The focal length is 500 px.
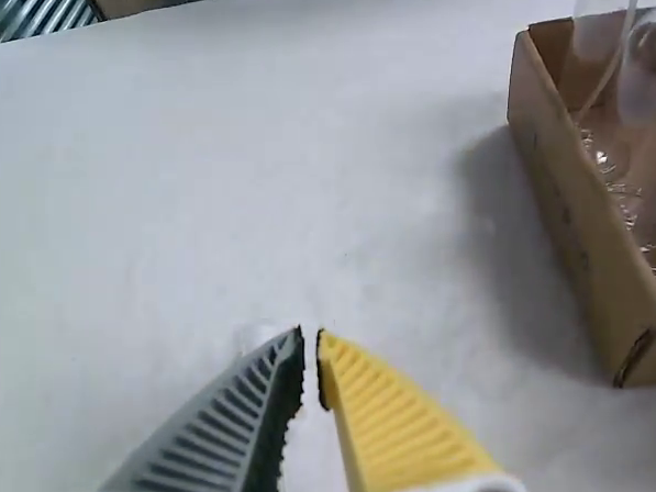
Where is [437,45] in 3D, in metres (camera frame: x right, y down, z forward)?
(0.069, -0.127, 0.314)

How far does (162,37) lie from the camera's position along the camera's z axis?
37.4cm

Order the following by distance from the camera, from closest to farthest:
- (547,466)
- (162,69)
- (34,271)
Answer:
(547,466) < (34,271) < (162,69)

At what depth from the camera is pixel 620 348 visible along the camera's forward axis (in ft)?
0.52

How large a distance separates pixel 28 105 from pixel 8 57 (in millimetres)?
83

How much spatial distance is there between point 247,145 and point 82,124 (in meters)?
0.12

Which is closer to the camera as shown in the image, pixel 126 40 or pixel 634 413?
pixel 634 413

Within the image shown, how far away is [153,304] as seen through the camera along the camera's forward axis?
226mm

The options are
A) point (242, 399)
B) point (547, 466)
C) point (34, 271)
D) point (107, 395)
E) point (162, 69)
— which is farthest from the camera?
point (162, 69)

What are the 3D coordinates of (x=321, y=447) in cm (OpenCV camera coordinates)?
(-0.2, 7.1, 17.5)

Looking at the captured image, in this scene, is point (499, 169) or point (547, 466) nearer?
point (547, 466)

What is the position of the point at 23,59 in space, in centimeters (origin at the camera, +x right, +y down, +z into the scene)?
(-23.4, -14.3, 38.6)

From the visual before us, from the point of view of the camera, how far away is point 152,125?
0.31 meters

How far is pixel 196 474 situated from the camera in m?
0.08

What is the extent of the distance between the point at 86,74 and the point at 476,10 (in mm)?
275

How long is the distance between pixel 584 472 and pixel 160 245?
0.20 metres

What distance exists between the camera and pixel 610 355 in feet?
0.55

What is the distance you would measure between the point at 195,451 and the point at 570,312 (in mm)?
156

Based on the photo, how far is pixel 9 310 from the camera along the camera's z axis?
236 millimetres

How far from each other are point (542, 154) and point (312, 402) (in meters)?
0.14

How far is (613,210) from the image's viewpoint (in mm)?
155

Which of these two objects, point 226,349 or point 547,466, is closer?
point 547,466

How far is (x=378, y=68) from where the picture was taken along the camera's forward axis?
1.014 ft
